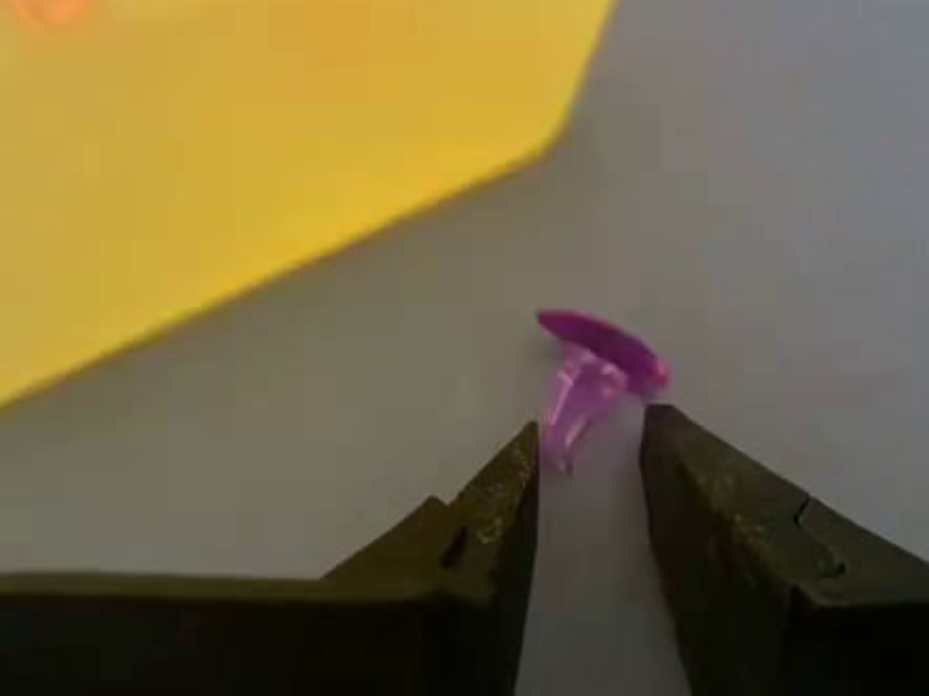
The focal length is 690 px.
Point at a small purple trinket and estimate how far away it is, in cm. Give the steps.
Position in the image: (612, 367)
Endpoints: (553, 390), (663, 387)
Size in pixels = √((663 - 553)² + (390 - 387)²) = 110 px
Physical size ≈ 1.7 cm
Distance = focal length · physical size / size in pixels = 690 · 1.7 / 110 = 10.7 cm
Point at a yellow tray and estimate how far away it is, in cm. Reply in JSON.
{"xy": [140, 113], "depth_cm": 8.7}
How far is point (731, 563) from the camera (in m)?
0.069
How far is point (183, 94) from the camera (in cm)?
8.8
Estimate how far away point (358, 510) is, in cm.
9.6
